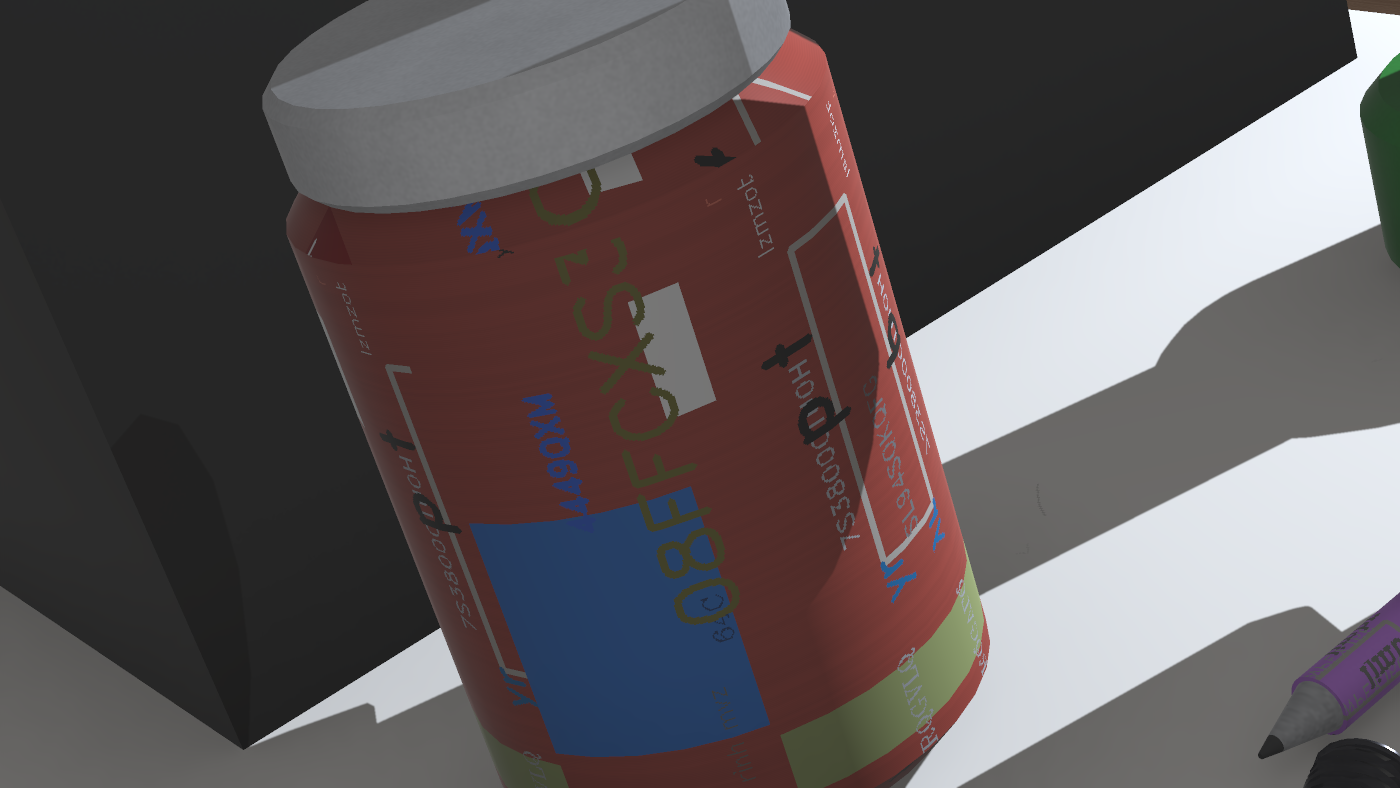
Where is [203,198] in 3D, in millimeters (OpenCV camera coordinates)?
(-81, -32, 409)

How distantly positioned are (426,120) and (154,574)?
14.0 cm

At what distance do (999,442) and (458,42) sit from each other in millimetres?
158

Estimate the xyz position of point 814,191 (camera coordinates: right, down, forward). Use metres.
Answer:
(0.015, -0.027, 0.334)

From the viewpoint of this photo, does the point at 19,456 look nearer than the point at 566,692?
No

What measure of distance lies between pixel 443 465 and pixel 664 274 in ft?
0.141

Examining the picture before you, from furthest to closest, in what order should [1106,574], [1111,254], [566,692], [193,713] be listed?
[1111,254]
[193,713]
[1106,574]
[566,692]

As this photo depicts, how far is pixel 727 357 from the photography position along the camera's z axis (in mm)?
327

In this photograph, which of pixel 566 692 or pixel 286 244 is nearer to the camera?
pixel 566 692

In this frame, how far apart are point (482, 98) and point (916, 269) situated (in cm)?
20.4

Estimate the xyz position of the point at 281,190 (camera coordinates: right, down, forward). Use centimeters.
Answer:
(-7.0, -3.4, 41.7)

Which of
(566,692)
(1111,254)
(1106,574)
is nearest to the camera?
(566,692)

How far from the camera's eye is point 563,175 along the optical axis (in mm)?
317

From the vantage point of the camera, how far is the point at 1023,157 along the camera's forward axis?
514 millimetres

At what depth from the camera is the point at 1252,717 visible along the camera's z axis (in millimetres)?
356

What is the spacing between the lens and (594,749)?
13.87 inches

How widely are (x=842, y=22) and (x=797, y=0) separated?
0.012 m

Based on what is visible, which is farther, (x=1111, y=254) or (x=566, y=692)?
(x=1111, y=254)

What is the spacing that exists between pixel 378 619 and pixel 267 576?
0.079ft

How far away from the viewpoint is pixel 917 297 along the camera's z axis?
50.4 cm

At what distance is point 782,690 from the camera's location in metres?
0.346

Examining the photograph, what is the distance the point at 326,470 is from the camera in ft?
1.417

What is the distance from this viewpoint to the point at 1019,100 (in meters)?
0.510
